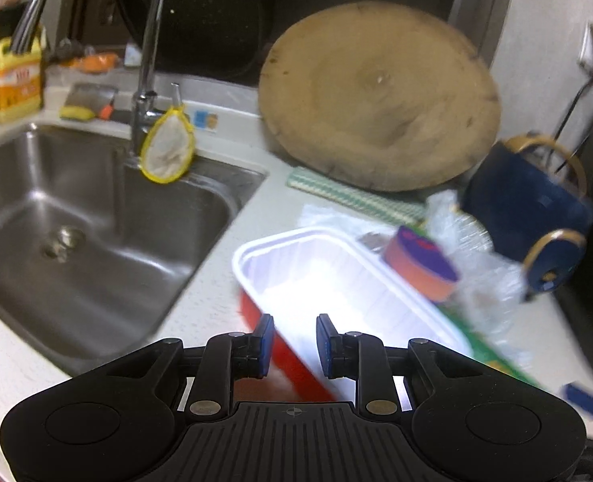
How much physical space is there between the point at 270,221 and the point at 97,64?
593 mm

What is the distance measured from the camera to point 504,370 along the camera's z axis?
20.4cm

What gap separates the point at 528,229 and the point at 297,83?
398 millimetres

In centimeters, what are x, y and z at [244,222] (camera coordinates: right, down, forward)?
(-6.0, -2.2, 34.3)

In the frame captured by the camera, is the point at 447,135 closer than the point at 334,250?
No

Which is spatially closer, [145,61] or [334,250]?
[334,250]

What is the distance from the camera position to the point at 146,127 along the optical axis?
1.383 ft

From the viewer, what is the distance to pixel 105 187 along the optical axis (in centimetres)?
50.9

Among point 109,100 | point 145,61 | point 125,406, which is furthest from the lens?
point 109,100

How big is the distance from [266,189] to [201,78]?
292 millimetres

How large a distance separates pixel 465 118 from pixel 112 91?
2.288 feet

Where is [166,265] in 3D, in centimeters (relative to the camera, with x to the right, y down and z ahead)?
(-23.4, 4.3, 50.2)

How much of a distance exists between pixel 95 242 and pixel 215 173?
30.6 centimetres

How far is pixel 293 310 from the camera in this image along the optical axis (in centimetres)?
25.3

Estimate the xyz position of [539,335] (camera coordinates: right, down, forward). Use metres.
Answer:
(0.347, 0.131, 0.305)

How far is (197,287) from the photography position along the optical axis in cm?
24.6

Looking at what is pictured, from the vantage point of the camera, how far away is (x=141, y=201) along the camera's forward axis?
1.545ft

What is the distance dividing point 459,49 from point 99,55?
0.75m

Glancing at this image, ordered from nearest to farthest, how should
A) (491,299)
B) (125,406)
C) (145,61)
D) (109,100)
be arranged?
(125,406)
(491,299)
(145,61)
(109,100)

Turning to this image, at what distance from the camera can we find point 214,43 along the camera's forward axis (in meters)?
0.45

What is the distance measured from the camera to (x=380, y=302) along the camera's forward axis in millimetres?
238

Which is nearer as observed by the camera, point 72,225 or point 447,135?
point 447,135

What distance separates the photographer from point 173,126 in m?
0.41
